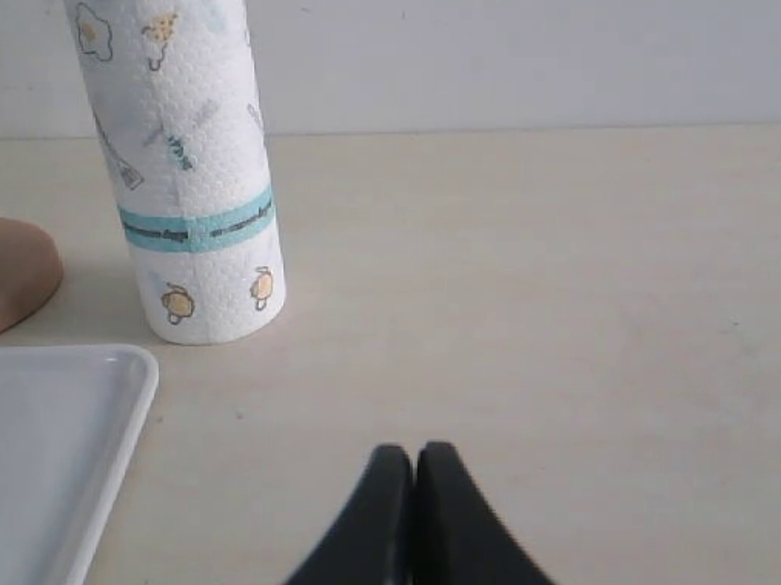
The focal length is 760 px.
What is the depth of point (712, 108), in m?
0.644
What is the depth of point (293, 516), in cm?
33.1
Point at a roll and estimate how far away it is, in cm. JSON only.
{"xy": [156, 23], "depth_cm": 33.3}
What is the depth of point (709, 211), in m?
0.537
